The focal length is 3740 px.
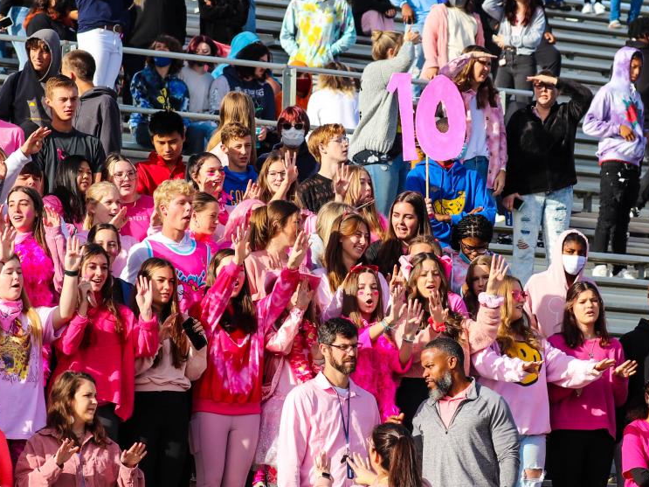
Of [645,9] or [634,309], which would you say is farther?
[645,9]

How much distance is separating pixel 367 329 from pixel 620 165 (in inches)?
326

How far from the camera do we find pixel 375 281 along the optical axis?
1981 centimetres

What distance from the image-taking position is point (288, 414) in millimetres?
17902

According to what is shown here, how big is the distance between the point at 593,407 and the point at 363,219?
1.76 metres

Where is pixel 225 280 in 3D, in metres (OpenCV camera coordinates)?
(-0.51, 0.19, 19.18)

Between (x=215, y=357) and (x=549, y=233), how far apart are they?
7461 mm

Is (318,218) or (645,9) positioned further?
(645,9)

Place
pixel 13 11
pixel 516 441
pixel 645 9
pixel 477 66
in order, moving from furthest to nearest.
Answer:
pixel 645 9 → pixel 13 11 → pixel 477 66 → pixel 516 441

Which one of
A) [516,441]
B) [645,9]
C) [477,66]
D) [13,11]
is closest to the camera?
[516,441]

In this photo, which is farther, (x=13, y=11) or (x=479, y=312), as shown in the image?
(x=13, y=11)

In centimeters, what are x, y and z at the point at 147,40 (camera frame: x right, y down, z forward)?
(-138, -158, 2911)

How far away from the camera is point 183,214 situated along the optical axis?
20131mm

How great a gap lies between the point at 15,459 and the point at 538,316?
167 inches

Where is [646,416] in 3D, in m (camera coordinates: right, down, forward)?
(1.68, 0.90, 19.58)

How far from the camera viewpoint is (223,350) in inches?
743

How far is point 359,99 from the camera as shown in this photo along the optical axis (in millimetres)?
26345

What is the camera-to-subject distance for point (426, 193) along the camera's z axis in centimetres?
2502

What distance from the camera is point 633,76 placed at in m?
28.8

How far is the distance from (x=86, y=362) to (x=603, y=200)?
995cm

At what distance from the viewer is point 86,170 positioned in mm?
21496

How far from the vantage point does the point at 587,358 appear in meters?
20.0

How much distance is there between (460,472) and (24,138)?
539cm
